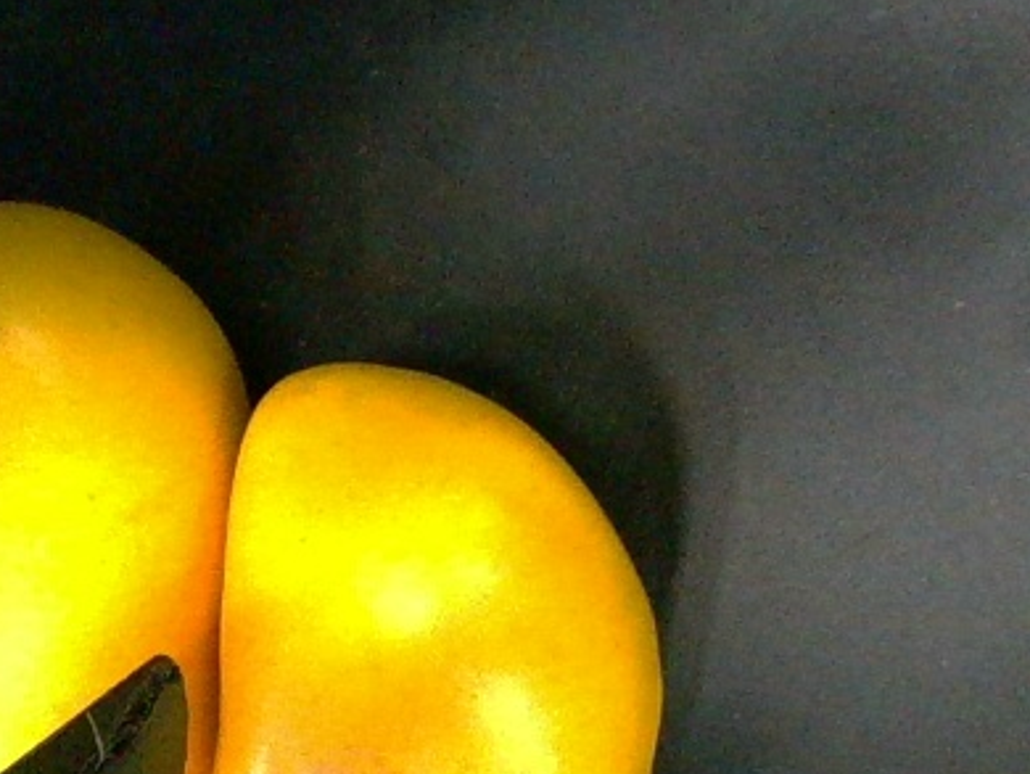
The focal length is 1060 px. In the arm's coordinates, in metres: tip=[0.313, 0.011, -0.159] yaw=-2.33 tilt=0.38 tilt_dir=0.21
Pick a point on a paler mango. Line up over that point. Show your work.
Paler mango: at (27, 508)
Going straight down, the gripper lands at: (716, 500)
Error right in the image ~ -0.073 m
Error up in the image ~ 0.008 m
Image right, in the arm's axes = (cos(yaw), sin(yaw)) = (cos(-2.33), sin(-2.33)) = (-0.688, -0.725)
Image up, in the arm's axes = (-sin(yaw), cos(yaw)) = (0.725, -0.688)
Move = error right * image right + error up * image up = -0.073 * (-0.688, -0.725) + 0.008 * (0.725, -0.688) = (0.056, 0.047) m
New position = tip + move = (0.313, 0.011) + (0.056, 0.047) = (0.369, 0.058) m
Length of the move = sqrt(0.056**2 + 0.047**2) = 0.073 m
Lined up already (within 0.02 m)? 0.073 >= 0.02, so no
